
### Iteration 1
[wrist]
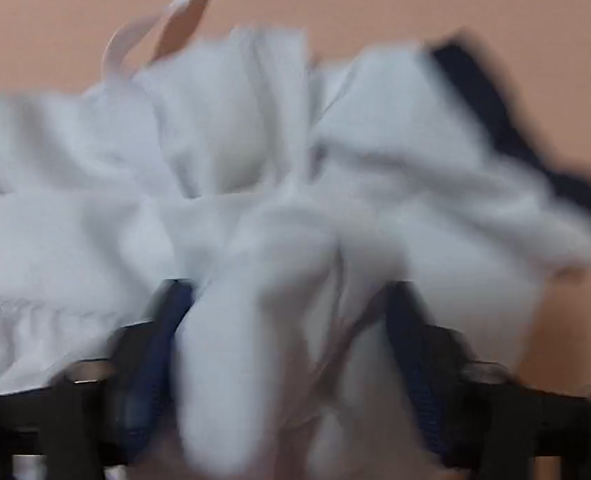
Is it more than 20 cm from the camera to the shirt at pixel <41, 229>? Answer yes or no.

no

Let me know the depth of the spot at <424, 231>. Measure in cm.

12.2

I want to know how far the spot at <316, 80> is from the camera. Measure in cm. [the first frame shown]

13.5

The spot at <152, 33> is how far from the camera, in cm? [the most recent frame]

16.3


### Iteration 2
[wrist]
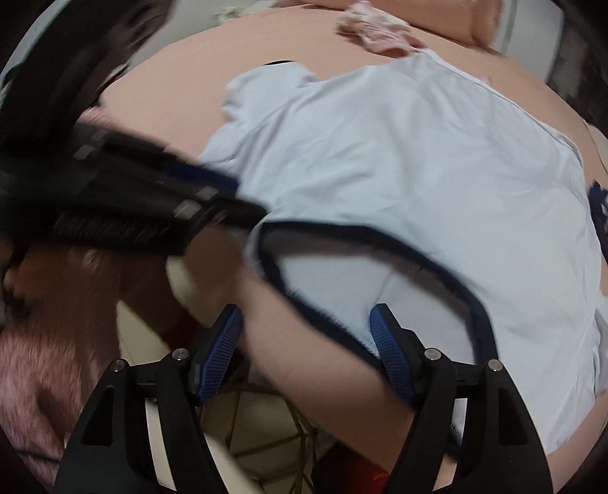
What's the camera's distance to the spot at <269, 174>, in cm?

15.5

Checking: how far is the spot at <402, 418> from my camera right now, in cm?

8.6


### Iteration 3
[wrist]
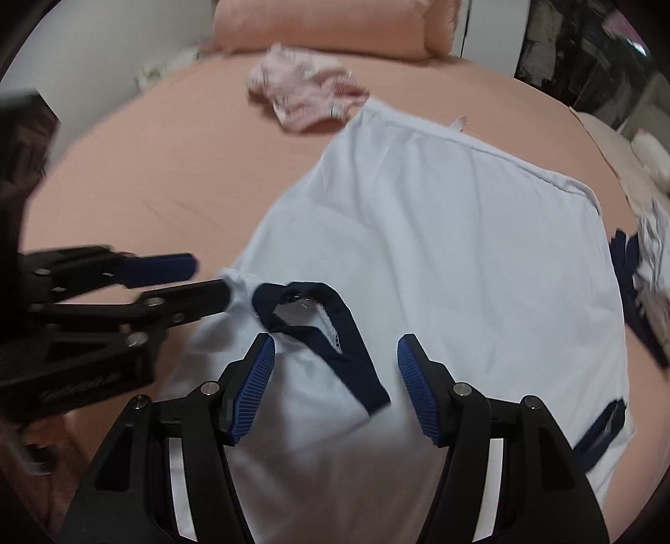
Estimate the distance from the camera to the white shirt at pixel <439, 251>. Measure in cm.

18.3


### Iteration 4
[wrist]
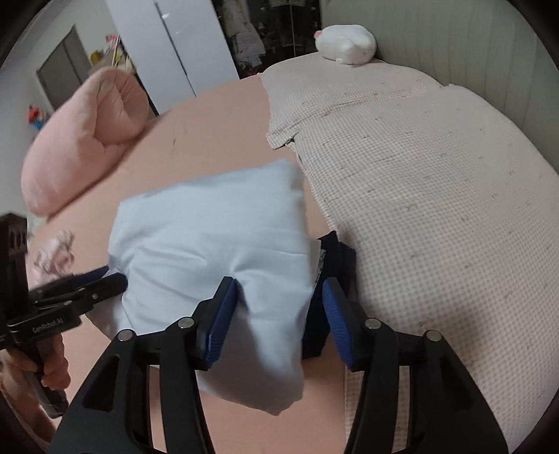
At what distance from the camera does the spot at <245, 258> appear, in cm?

12.0

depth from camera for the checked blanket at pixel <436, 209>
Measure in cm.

15.9

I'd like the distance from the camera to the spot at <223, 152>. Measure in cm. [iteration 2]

17.1

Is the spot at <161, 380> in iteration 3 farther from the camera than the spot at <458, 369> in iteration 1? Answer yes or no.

yes

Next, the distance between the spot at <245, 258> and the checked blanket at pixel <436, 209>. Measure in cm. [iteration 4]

17.4

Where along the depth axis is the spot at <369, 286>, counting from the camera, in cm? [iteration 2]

11.8

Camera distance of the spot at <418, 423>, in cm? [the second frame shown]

4.1

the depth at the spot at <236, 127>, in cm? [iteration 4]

46.3

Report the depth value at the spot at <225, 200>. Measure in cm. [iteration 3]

21.6

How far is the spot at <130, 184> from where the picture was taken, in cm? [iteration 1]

12.9

